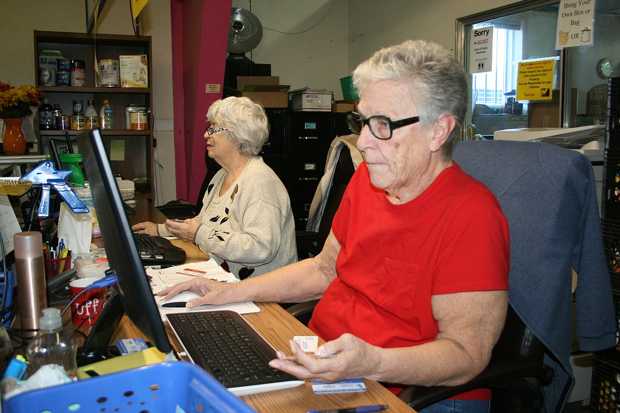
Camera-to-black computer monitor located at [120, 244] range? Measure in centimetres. About 93.9 cm
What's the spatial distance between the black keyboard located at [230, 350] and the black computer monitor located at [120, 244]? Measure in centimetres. About 29.6 cm
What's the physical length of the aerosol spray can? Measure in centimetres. About 16.5 cm
